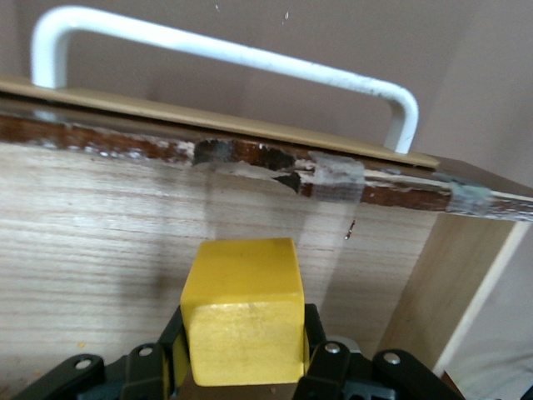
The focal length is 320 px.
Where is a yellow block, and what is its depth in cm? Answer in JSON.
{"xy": [243, 291], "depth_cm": 12.6}
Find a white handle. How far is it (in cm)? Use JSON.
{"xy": [60, 22], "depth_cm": 11.3}
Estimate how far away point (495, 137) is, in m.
0.341
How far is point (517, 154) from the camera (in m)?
0.357
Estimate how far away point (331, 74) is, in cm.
13.6
